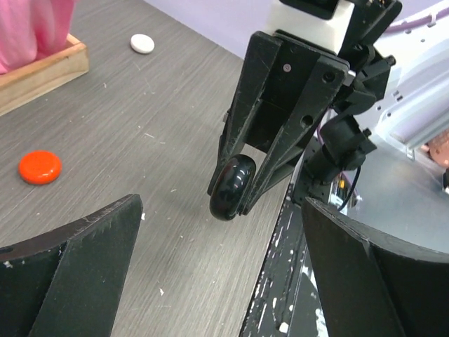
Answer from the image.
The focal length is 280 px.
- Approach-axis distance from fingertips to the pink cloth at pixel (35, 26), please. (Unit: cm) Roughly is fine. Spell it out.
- thirty-three centimetres
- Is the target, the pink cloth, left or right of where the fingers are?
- left
